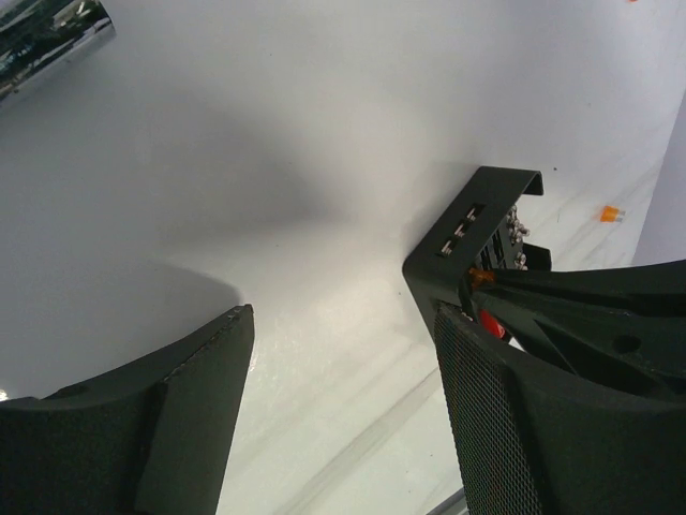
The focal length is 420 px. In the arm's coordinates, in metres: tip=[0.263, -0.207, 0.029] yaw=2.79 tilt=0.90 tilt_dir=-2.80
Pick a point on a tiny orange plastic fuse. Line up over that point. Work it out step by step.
Tiny orange plastic fuse: pixel (611, 214)
Where the gripper would land: (289, 291)
Gap right in the picture ≈ 0.410 m
Gap up in the picture ≈ -0.038 m, ignoring height (the point only appears above the landing spot because of the viewpoint)
Picture right, in the arm's axes = (cos(yaw), sin(yaw)) = (cos(2.79), sin(2.79)) = (-0.939, 0.344)
Picture up, in the arm's axes = (-sin(yaw), cos(yaw)) = (-0.344, -0.939)
Move = gap right × picture right + gap up × picture up = 0.410 × (-0.939, 0.344) + (-0.038) × (-0.344, -0.939) = (-0.372, 0.177) m
Target = tip + move = (0.263, -0.207) + (-0.372, 0.177) = (-0.109, -0.030) m
Length of the move = √((-0.372)² + 0.177²) = 0.412 m
Lined up before moving (within 0.02 m)? 0.412 ≥ 0.02, so no
